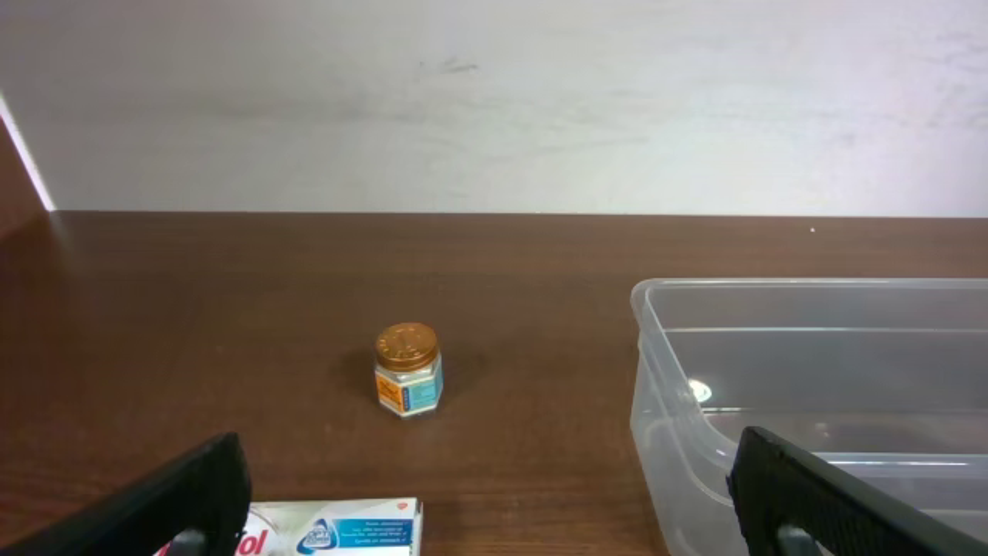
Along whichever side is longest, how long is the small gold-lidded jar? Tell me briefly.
About 61 mm.
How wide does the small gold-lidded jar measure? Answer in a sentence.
That'd be about 42 mm.
